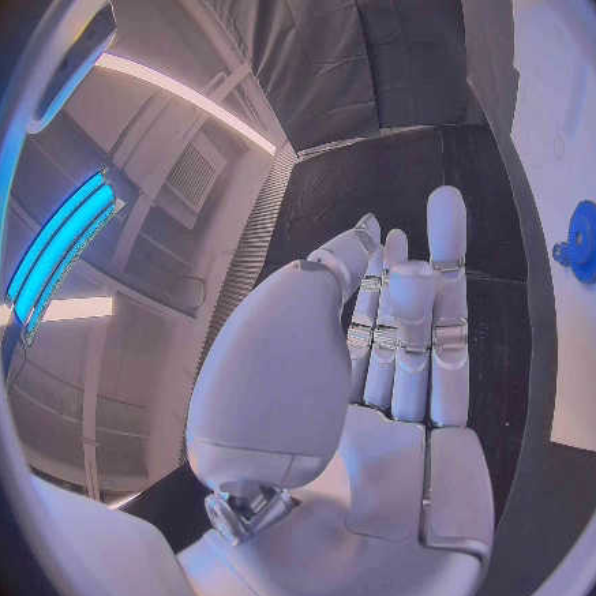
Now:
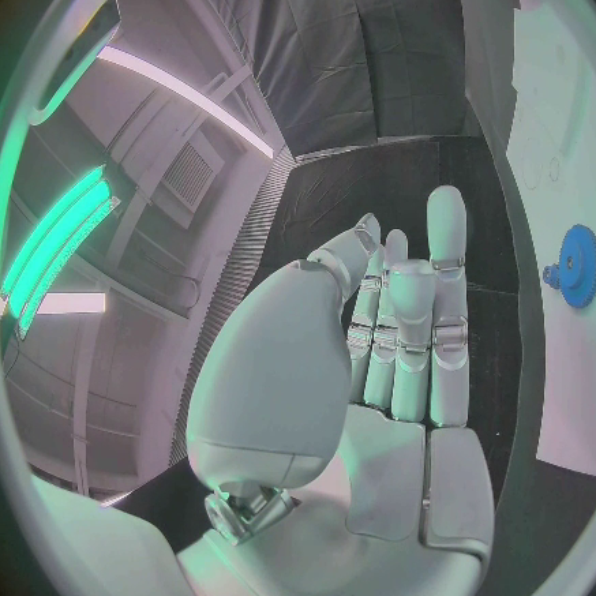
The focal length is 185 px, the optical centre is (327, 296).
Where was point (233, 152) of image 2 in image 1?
[235, 150]
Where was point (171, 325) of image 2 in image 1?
[178, 325]
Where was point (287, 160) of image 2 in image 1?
[289, 155]
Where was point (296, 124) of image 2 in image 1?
[297, 119]
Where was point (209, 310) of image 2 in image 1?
[216, 308]
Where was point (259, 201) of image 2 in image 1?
[263, 198]
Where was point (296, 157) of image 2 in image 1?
[298, 152]
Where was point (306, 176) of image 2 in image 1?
[308, 171]
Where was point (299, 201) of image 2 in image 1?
[303, 196]
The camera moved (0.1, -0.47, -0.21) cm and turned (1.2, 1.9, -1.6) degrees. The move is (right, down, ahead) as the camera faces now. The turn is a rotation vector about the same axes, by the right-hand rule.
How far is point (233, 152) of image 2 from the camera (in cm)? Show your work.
In image 1: (235, 150)
Lens distortion: too large to triangulate
Estimated depth ~ 165.6 cm
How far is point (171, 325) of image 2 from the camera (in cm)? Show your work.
In image 1: (178, 325)
Lens distortion: too large to triangulate
Estimated depth ~ 114.9 cm
